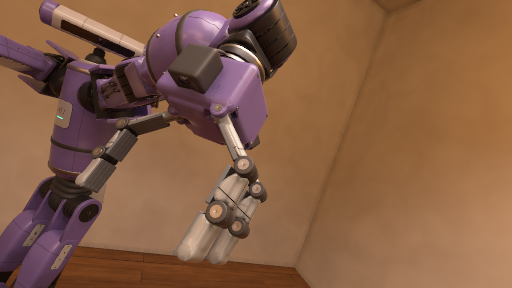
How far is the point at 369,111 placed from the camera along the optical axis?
262.9cm

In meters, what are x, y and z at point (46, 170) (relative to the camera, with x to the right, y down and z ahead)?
(-1.645, 0.208, 1.796)

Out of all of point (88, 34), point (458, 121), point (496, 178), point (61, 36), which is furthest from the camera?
point (458, 121)

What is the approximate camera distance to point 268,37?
0.255 meters

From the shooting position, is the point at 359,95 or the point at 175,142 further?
the point at 359,95

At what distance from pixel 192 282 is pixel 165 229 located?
54.5 centimetres

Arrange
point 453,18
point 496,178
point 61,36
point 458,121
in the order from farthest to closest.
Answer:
1. point 453,18
2. point 458,121
3. point 61,36
4. point 496,178

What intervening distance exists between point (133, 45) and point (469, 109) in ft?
7.619

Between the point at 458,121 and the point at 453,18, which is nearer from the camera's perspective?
the point at 458,121

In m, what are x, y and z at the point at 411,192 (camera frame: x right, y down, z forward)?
(1.340, 0.418, 1.971)

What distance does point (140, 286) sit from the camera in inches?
69.73

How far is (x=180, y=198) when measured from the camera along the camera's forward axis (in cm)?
222.8

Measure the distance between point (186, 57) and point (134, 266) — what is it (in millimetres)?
2308

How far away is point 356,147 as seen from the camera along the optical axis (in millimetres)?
2634

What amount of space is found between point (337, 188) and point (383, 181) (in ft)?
1.872

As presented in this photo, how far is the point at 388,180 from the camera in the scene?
7.161 ft

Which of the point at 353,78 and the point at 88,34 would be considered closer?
the point at 88,34

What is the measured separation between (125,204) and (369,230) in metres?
2.283

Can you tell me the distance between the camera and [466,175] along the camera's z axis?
1.678m

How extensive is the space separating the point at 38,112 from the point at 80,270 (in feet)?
4.037

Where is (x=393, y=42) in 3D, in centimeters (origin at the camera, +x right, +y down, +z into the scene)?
(158.1, -116.7, 262.9)

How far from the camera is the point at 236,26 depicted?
0.838 ft

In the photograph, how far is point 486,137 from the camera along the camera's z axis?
1.645 m
